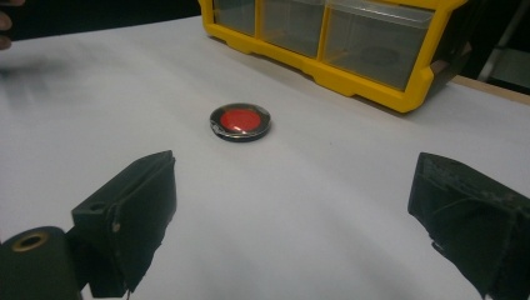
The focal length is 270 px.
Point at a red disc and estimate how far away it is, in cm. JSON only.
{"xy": [240, 120], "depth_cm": 27.1}
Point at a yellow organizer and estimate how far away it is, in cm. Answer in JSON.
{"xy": [359, 43], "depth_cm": 30.7}
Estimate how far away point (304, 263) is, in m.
0.166
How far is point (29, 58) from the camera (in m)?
0.399
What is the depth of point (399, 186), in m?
0.218
